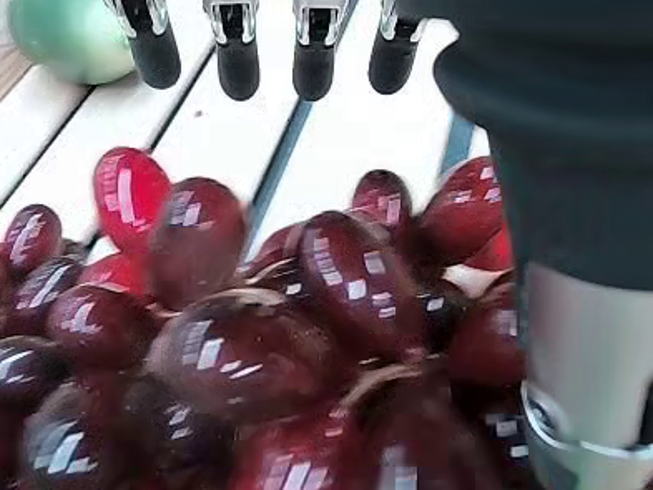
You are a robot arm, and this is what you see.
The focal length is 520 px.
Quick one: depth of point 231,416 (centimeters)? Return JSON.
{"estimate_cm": 8.6}
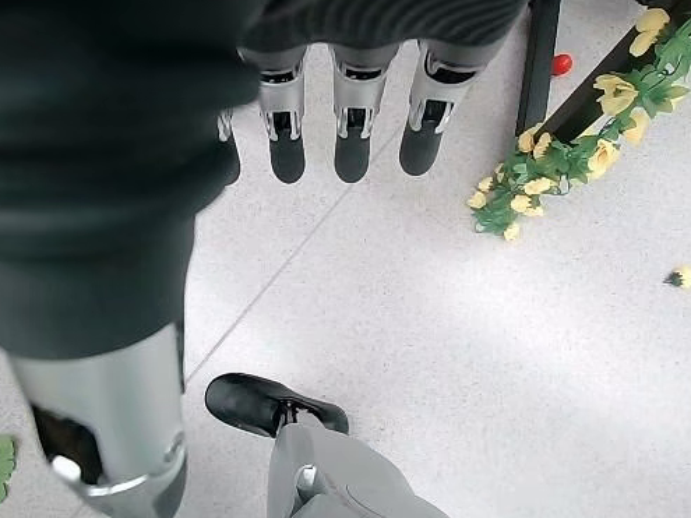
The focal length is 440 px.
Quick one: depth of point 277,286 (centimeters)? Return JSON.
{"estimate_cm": 61.1}
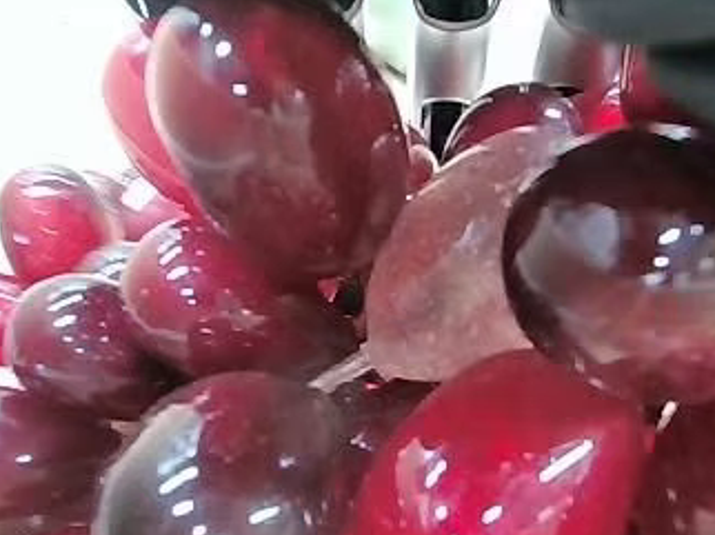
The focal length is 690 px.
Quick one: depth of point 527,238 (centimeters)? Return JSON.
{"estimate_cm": 6.2}
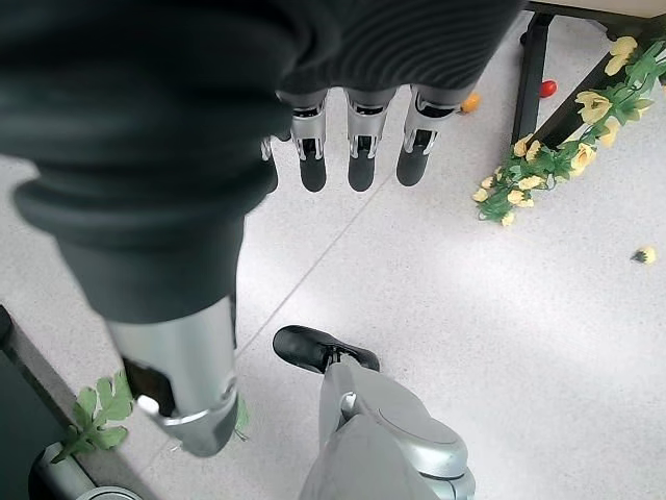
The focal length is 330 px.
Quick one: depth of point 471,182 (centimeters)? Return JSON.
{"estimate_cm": 61.4}
